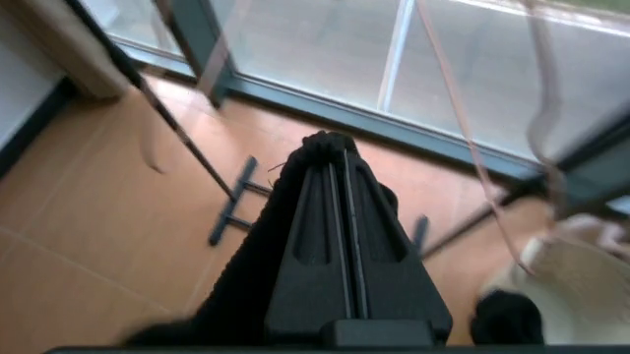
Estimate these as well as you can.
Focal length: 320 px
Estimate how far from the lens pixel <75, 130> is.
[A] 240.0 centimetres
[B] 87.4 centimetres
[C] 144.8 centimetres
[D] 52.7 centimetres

C

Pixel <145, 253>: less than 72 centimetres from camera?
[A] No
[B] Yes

A

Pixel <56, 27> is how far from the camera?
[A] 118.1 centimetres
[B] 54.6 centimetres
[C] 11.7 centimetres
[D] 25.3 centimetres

A

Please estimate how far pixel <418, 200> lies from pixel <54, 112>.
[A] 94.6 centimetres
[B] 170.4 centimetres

B

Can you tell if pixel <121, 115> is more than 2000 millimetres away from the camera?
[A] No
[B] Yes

A

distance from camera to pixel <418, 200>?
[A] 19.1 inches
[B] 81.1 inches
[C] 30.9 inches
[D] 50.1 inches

D

